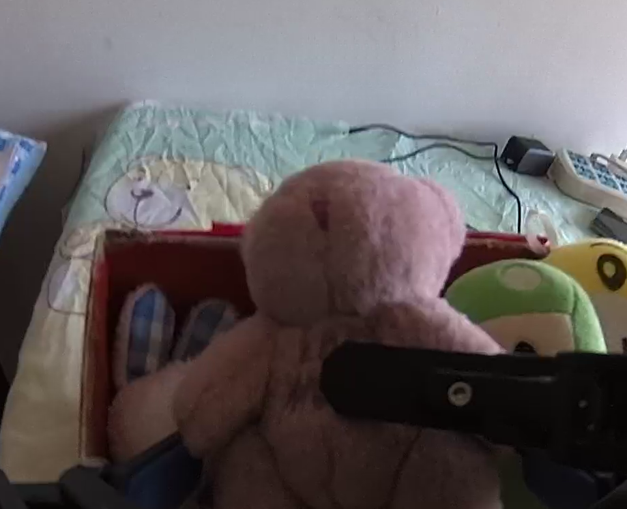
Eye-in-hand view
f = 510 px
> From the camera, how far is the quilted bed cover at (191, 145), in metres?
Approx. 0.511 metres.
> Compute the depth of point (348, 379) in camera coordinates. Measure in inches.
Approx. 4.0 inches.
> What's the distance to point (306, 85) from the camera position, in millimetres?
Approx. 591 millimetres.
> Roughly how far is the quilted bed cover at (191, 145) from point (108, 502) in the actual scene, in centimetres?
Approx. 47.0 centimetres.
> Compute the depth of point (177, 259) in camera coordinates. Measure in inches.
Approx. 8.4 inches.
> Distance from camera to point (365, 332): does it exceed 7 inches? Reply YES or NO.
NO.
